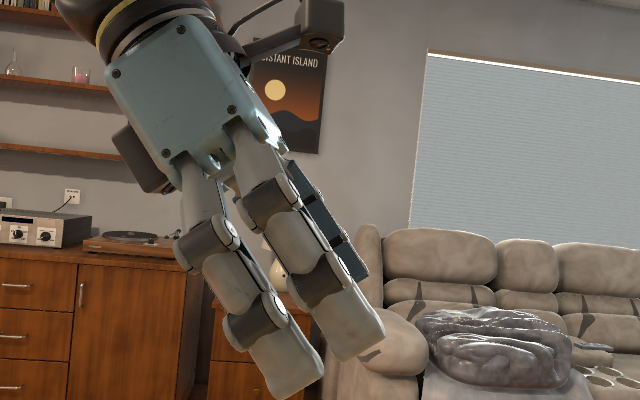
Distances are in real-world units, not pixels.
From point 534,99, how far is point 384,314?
5.694ft

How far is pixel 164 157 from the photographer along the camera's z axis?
18.8 centimetres

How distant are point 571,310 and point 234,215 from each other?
1.792m

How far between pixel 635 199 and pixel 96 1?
3204mm

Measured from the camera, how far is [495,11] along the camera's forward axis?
249.4cm

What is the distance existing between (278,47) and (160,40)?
0.228ft

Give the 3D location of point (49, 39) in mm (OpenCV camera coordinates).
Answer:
(-1433, -850, 2250)

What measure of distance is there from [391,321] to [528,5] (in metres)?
2.087

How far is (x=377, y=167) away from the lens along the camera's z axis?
2.448 m

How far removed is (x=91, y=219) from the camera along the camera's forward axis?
219.1 cm

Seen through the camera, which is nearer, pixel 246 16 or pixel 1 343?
pixel 246 16

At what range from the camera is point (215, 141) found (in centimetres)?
18.9

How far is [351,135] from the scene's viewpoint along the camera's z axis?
2.428m

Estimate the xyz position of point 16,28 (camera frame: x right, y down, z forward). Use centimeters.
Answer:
(-159.5, -90.1, 223.2)

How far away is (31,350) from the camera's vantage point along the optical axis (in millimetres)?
1790

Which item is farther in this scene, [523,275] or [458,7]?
[458,7]

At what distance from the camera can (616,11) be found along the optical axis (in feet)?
8.435

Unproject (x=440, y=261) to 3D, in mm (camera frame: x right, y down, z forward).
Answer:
(568, 290, 2003)

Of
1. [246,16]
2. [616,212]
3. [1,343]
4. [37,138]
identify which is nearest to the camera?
[246,16]

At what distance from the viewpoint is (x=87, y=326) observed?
5.938ft

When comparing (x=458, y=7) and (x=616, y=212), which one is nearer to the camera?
(x=458, y=7)

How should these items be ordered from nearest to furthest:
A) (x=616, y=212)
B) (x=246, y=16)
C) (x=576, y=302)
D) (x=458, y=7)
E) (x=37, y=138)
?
(x=246, y=16) < (x=576, y=302) < (x=37, y=138) < (x=458, y=7) < (x=616, y=212)

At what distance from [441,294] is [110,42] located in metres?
1.987
